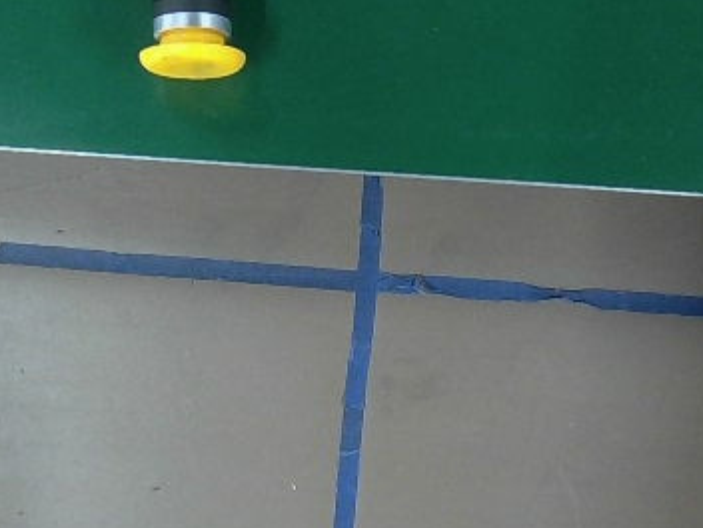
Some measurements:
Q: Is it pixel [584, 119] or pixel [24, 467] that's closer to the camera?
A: pixel [584, 119]
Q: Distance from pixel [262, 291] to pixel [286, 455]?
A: about 0.081 m
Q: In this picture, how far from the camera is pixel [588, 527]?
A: about 0.462 m
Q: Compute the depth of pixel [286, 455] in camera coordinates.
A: about 0.448 m
